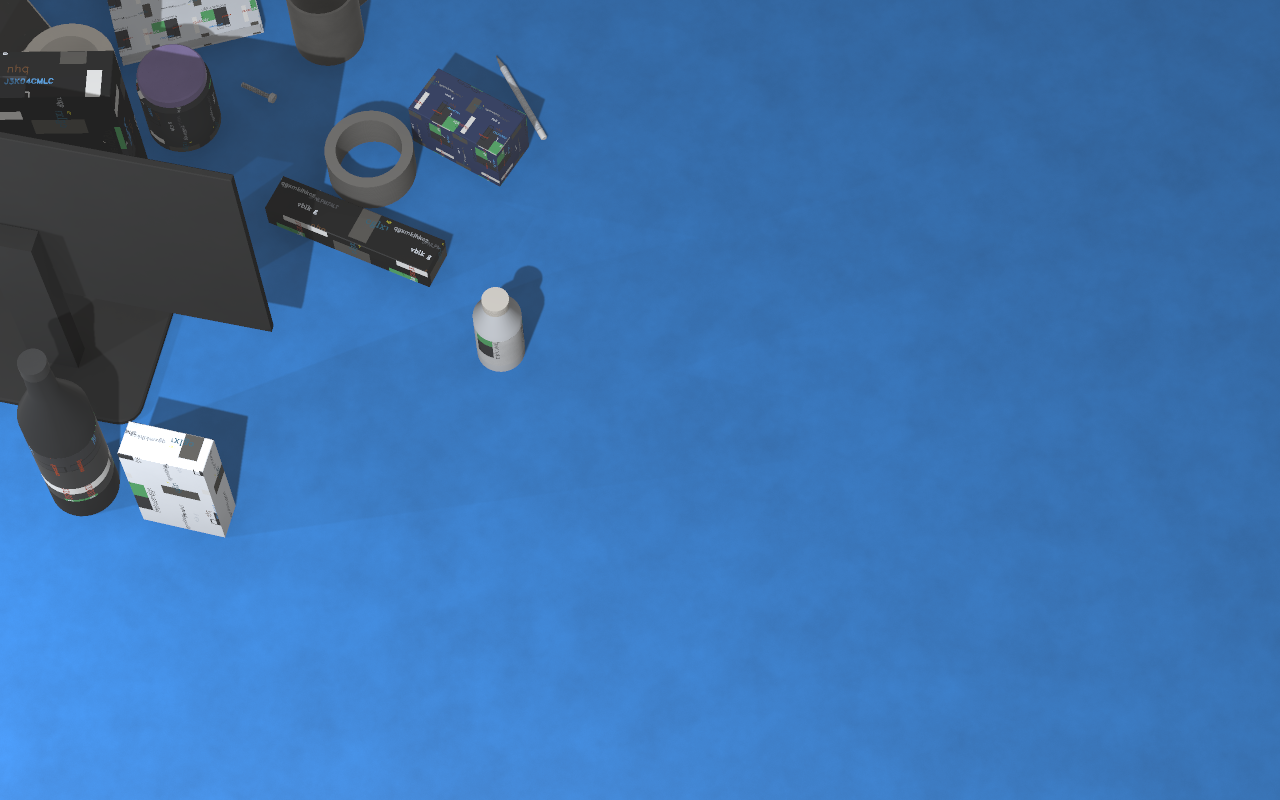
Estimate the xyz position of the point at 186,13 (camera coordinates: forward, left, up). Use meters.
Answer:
(3.538, 0.534, 0.455)

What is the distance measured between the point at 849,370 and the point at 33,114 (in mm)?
931

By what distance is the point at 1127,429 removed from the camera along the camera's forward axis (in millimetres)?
3309

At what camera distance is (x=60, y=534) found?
3270mm

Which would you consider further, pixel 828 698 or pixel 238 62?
pixel 238 62

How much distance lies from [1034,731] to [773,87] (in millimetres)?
835

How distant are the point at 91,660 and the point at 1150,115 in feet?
4.440

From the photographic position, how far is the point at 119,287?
10.493 ft

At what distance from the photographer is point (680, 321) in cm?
337.4

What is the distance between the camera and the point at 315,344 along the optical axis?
3.367m

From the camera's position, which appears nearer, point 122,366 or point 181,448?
point 181,448

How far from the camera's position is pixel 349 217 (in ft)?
11.143

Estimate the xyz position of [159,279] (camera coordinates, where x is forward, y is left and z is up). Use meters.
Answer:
(3.159, 0.505, 0.127)

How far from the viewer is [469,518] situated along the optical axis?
327.2 cm

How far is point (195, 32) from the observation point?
3526 mm

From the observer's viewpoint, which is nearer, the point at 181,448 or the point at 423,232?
the point at 181,448

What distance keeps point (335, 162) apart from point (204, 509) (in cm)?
45.5

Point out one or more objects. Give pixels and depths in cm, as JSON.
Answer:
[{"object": "jar", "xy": [178, 98], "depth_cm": 338.1}, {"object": "bottle", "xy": [498, 330], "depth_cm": 326.8}]
